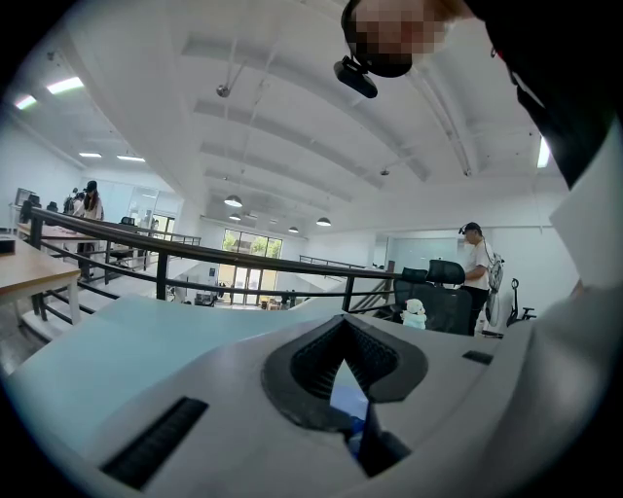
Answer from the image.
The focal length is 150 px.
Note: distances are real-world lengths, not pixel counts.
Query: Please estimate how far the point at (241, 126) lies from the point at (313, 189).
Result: roughly 2.98 meters
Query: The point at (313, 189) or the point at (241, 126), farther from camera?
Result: the point at (313, 189)
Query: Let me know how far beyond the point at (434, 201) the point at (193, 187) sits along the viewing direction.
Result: roughly 0.53 meters
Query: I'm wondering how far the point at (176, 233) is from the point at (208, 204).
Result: roughly 2.26 meters
